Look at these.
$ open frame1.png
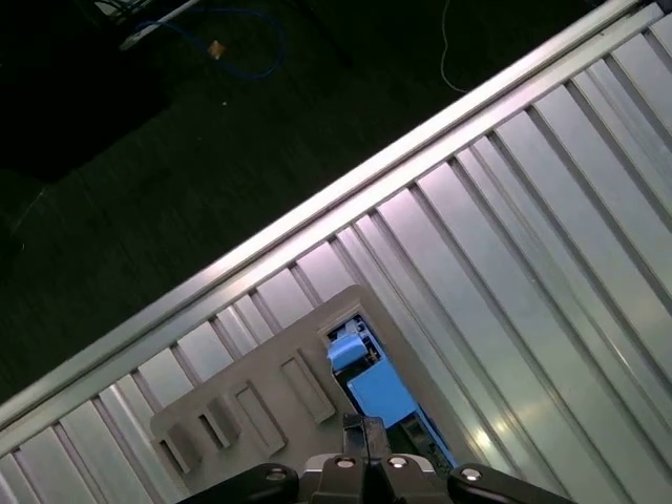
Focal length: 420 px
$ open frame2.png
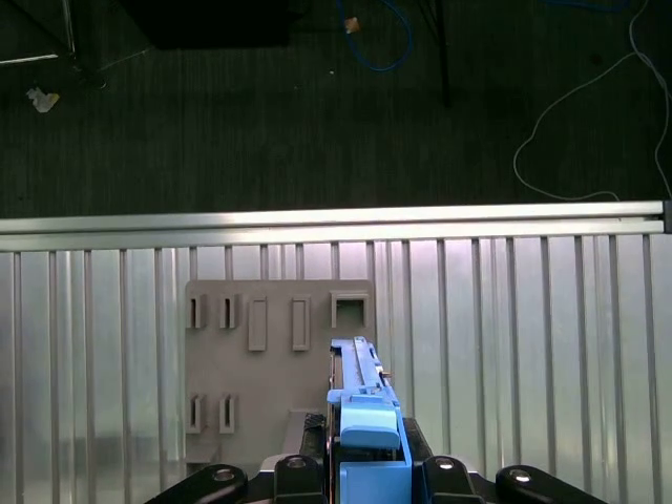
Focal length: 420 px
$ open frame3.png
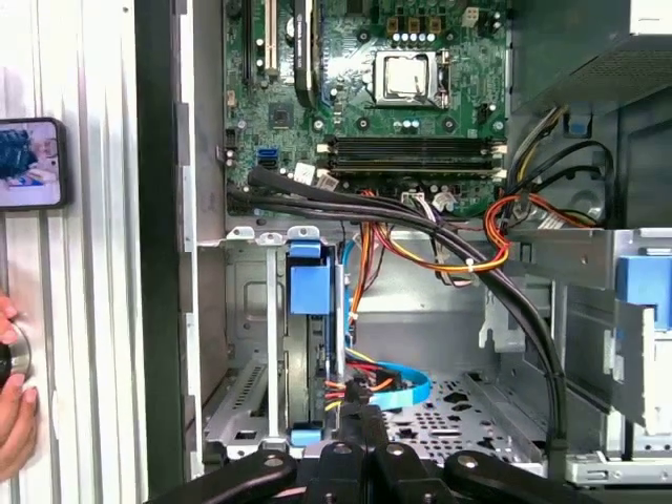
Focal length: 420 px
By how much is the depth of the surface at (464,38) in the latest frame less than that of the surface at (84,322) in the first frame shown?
788 millimetres
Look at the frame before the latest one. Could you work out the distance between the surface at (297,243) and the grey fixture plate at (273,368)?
about 140 millimetres
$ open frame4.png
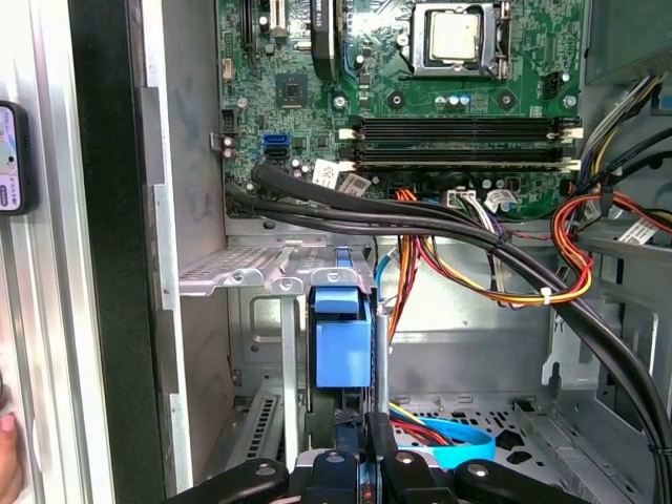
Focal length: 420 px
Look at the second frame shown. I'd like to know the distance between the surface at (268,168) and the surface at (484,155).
about 679 millimetres
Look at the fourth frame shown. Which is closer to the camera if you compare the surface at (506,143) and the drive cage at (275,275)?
the drive cage at (275,275)
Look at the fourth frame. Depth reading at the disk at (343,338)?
about 160 millimetres
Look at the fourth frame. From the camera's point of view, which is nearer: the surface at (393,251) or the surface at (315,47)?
the surface at (315,47)
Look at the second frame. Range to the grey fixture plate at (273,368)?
about 453 millimetres
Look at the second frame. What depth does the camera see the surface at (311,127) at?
about 1293 millimetres
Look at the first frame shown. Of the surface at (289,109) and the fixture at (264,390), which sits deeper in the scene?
the surface at (289,109)
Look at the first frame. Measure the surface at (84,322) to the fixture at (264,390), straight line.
about 1040 millimetres
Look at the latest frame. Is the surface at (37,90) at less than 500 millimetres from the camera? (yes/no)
yes
